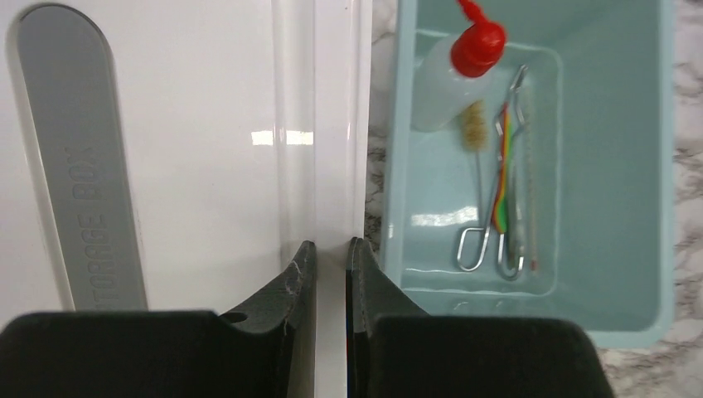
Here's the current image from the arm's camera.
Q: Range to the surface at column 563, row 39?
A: roughly 35 centimeters
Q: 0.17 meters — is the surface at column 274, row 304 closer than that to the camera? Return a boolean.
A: true
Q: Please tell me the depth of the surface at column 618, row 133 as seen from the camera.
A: roughly 30 centimeters
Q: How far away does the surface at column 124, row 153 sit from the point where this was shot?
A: roughly 14 centimeters
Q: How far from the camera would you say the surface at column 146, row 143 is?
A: roughly 14 centimeters
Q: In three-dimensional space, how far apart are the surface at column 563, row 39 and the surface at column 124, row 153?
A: roughly 39 centimeters
